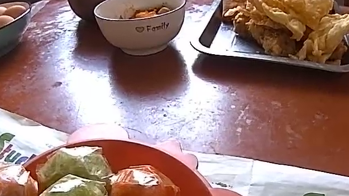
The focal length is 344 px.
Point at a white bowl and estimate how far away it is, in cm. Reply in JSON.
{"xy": [140, 26], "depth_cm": 36.6}
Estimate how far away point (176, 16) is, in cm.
37.7
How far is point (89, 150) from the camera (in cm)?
22.9
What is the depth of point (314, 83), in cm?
33.5
